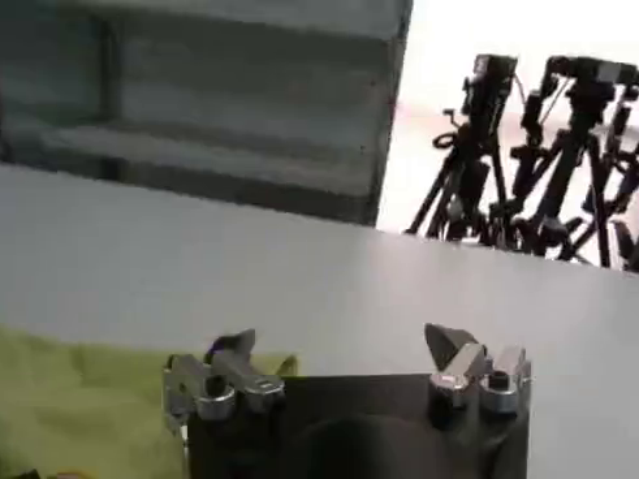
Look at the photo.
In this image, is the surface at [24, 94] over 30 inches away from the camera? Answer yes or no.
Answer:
yes
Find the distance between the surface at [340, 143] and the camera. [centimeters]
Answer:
Looks like 140.4 centimeters.
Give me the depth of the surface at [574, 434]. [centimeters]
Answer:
It's roughly 28.7 centimeters from the lens.
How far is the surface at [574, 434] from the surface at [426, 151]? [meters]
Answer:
About 1.315 meters.
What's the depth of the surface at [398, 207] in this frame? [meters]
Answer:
About 1.559 meters.
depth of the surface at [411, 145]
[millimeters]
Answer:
Roughly 1506 millimeters from the viewpoint.
